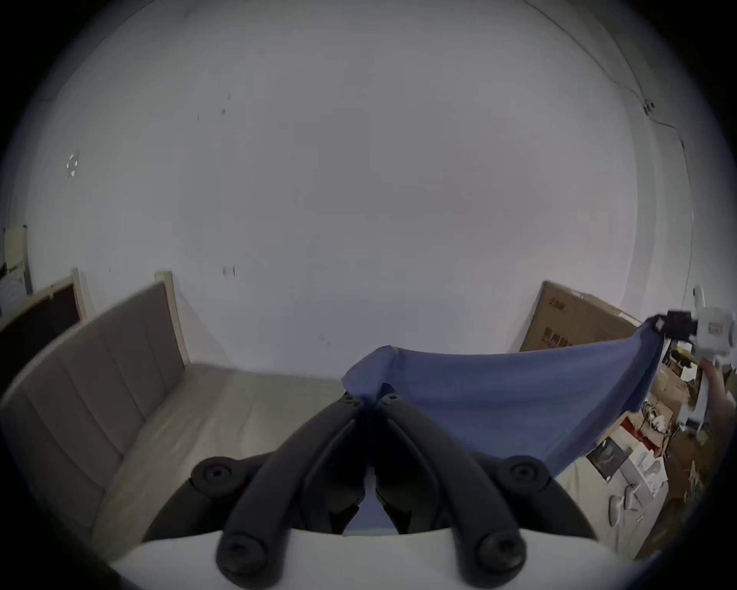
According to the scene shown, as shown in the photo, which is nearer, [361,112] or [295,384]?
[361,112]

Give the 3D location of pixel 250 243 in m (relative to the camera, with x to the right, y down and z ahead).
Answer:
(-0.357, -0.158, 0.585)

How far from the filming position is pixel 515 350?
2.932 feet

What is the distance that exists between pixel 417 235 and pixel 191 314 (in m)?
0.84

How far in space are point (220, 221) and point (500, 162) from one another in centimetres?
94.9

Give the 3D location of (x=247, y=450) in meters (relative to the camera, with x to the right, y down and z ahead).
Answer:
(-0.318, 0.405, 0.421)

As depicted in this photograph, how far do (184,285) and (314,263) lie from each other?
1.613 feet

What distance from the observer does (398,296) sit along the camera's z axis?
0.71 metres

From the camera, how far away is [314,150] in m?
0.52

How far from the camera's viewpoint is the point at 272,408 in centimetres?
58.6

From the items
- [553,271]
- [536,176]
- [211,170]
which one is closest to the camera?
[211,170]

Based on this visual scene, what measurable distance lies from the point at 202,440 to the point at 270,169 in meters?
0.79

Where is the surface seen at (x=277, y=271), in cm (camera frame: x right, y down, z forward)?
(-27.8, -7.5, 62.6)

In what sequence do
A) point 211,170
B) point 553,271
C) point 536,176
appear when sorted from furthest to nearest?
point 553,271, point 536,176, point 211,170

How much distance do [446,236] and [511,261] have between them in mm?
312

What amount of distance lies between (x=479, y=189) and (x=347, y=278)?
20.90 inches

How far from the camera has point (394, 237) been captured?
2.094ft

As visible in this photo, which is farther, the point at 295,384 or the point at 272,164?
the point at 295,384

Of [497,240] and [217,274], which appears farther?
[497,240]

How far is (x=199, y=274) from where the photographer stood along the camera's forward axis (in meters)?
0.59

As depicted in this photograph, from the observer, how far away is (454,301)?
0.74 m

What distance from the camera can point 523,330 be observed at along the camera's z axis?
0.86 meters

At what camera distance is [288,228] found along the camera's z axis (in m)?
0.59
